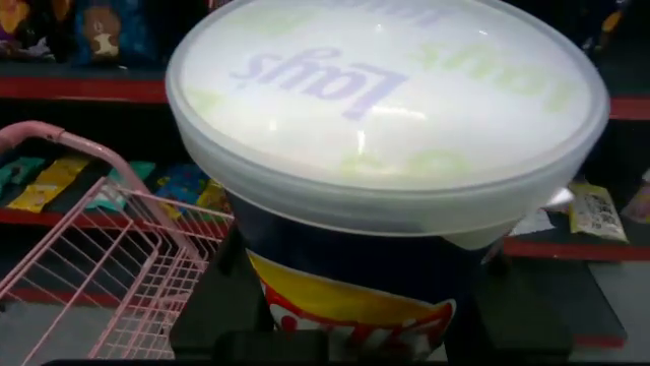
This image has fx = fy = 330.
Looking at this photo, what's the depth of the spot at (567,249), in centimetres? ~86.6 cm
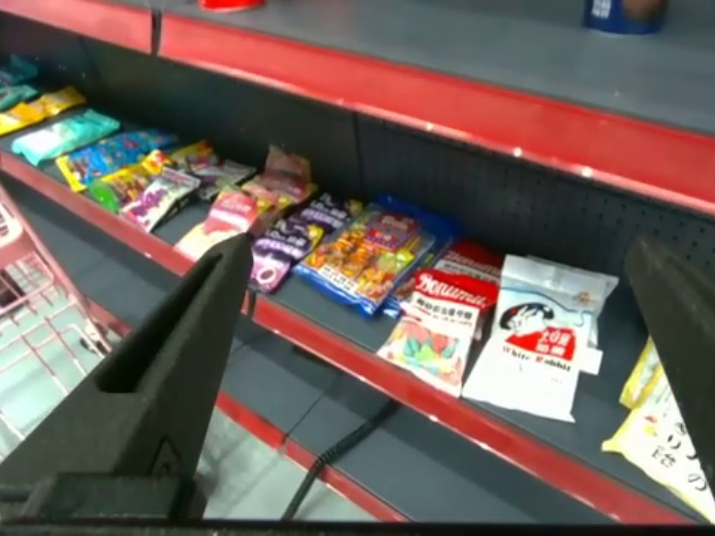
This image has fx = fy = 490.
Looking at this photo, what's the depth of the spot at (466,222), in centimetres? ~83.0 cm
